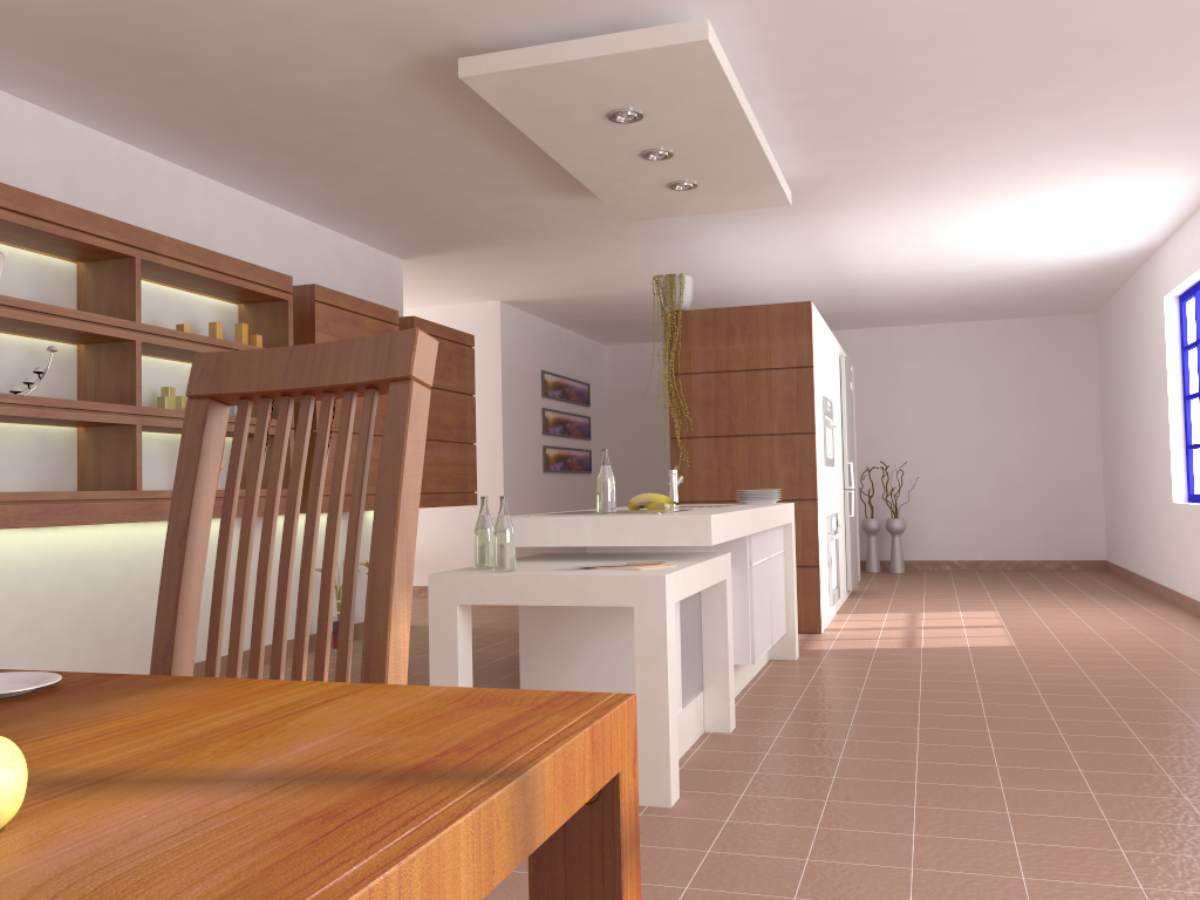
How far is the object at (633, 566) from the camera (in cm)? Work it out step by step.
Edge pixels: (579, 568), (675, 565)
Actual size ≈ 29.6 cm
Size in the image = √((675 − 579)² + (568 − 565)²) = 96 px
Focal length ≈ 1040 px
Distance from the camera = focal length × actual size ÷ size in the image = 1040 × 29.6 ÷ 96 = 320.7 cm
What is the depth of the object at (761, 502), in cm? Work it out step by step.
Edge pixels: (737, 501), (780, 501)
Actual size ≈ 21.7 cm
Size in the image = 780 − 737 = 43 px
Distance from the camera = focal length × actual size ÷ size in the image = 1040 × 21.7 ÷ 43 = 524.8 cm
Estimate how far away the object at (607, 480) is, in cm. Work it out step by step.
Edge pixels: (607, 448), (606, 513)
Actual size ≈ 23.2 cm
Size in the image = √((607 − 606)² + (513 − 448)²) = 65 px
Distance from the camera = focal length × actual size ÷ size in the image = 1040 × 23.2 ÷ 65 = 371.2 cm
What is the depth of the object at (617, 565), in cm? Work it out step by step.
Edge pixels: (574, 568), (673, 564)
Actual size ≈ 30.6 cm
Size in the image = √((673 − 574)² + (568 − 564)²) = 99 px
Distance from the camera = focal length × actual size ÷ size in the image = 1040 × 30.6 ÷ 99 = 321.5 cm
